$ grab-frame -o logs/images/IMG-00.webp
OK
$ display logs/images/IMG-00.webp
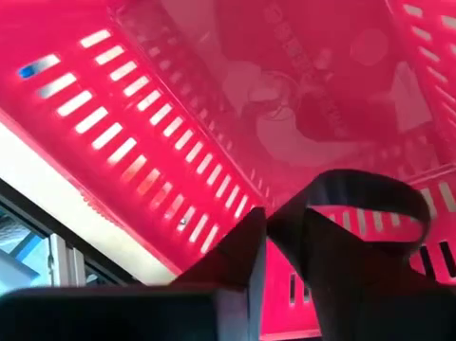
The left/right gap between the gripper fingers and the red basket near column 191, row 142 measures 39 millimetres left.
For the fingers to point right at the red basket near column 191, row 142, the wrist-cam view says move up.
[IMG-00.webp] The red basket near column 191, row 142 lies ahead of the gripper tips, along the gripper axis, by 33 millimetres.
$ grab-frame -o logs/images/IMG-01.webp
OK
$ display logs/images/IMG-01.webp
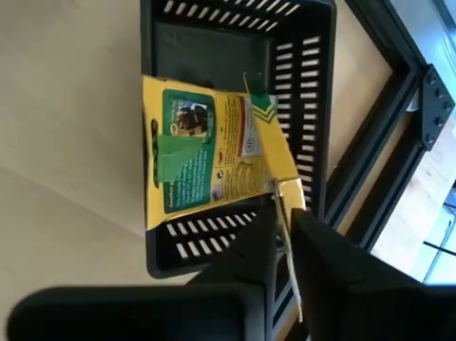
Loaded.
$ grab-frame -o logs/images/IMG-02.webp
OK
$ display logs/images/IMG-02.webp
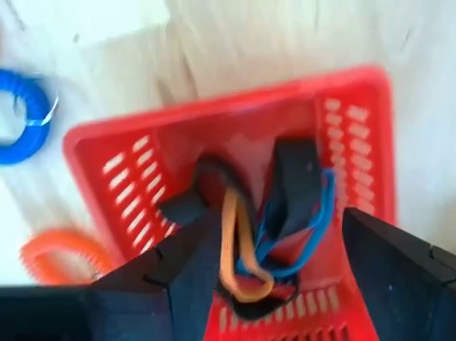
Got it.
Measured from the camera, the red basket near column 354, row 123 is 128 millimetres away.
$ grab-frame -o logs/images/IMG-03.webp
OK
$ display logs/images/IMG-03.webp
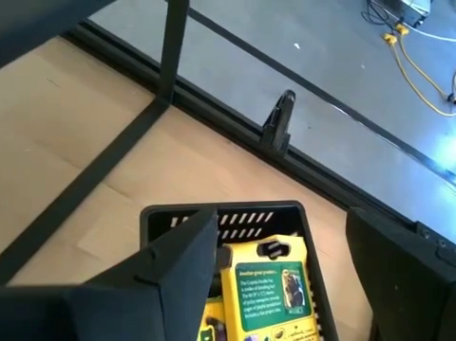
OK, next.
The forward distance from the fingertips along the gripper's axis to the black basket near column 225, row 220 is 93 millimetres.
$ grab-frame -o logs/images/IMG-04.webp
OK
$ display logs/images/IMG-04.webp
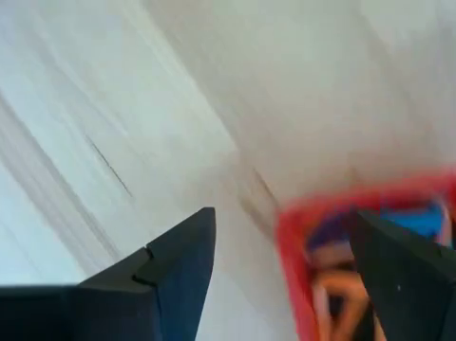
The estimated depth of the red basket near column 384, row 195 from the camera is 174 millimetres.
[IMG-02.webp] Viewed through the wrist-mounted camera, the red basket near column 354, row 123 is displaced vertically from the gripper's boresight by 28 millimetres up.
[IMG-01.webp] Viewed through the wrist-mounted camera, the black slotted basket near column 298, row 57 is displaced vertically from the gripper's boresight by 53 millimetres up.
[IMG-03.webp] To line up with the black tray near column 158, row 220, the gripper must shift left.
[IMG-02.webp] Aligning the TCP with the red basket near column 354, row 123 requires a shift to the right.
